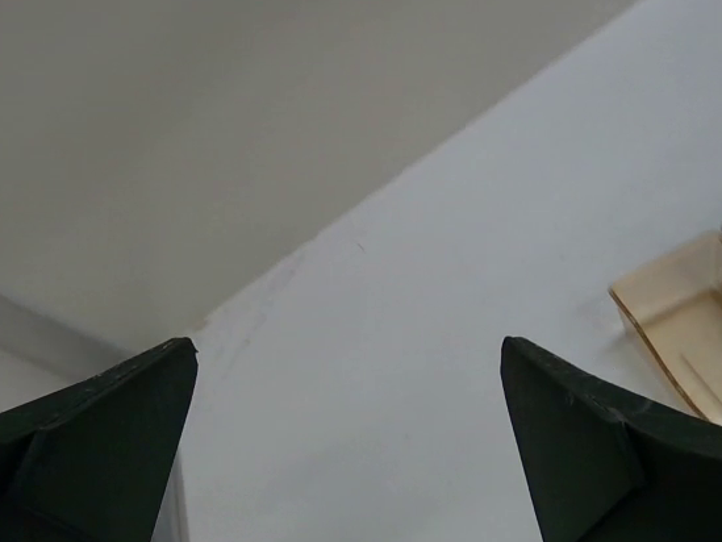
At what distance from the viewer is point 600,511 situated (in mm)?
86

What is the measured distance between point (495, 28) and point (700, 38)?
0.663 ft

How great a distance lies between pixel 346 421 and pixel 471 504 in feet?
0.47

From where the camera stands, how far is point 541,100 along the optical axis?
581 mm

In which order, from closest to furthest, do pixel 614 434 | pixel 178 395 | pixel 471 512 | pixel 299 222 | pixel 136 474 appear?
pixel 614 434 → pixel 136 474 → pixel 178 395 → pixel 471 512 → pixel 299 222

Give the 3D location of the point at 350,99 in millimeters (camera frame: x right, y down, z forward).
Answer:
(-11, -178, 543)

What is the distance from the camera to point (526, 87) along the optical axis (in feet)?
1.98

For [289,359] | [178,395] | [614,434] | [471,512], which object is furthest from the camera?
[289,359]

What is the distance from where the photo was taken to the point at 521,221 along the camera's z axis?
19.91 inches

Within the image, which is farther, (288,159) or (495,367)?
(288,159)

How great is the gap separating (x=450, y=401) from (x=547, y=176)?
248mm

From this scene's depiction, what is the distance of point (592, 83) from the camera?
21.89 inches

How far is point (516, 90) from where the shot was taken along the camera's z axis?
0.61 meters

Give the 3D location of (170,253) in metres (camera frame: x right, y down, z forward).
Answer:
(-0.218, -0.020, 0.589)

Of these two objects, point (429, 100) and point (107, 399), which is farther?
point (429, 100)

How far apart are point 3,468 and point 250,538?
1.482 ft

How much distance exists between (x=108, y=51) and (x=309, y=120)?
0.630 ft

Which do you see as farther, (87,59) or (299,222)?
(299,222)

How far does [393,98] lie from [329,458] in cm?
37.5

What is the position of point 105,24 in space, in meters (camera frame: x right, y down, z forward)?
(-0.207, -0.200, 0.424)

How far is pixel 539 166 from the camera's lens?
530 mm

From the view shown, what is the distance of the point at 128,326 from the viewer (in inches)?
25.13

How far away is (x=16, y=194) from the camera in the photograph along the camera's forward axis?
48.5 centimetres
